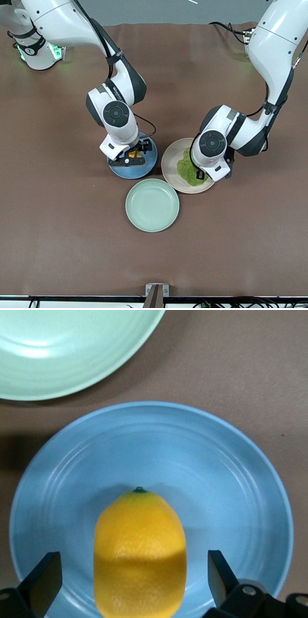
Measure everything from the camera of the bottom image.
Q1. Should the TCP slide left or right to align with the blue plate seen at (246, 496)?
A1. right

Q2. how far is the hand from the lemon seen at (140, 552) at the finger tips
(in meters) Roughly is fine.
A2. 0.03

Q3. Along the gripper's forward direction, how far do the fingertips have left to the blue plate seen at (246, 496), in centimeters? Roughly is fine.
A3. 2

